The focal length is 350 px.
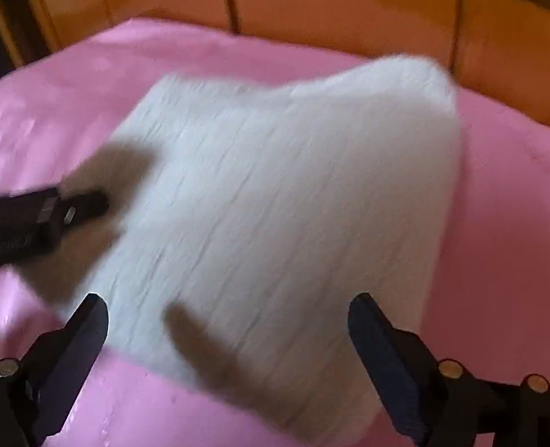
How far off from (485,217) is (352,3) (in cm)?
34.8

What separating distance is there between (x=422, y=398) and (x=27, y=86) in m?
0.669

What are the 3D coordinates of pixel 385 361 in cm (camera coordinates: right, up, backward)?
(3.3, -4.0, -9.1)

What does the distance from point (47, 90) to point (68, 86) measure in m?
0.038

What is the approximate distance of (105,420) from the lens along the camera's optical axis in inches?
6.94

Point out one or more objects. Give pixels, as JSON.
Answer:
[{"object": "white knitted garment", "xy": [281, 226]}]

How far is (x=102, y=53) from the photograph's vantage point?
53.7 cm

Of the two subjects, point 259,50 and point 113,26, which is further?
point 113,26

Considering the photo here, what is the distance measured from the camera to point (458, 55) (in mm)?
383

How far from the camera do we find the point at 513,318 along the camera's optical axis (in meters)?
0.186

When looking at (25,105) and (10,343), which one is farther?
(25,105)

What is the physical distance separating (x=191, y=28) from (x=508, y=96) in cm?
53.3

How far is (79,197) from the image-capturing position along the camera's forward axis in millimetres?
201

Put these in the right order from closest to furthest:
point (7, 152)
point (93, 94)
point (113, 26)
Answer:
point (7, 152) → point (93, 94) → point (113, 26)

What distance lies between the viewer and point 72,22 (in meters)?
0.739

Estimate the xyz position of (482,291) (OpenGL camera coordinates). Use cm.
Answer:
(14.3, -4.7, -20.5)

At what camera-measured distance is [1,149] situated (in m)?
0.353

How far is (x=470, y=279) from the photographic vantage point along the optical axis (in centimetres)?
21.3
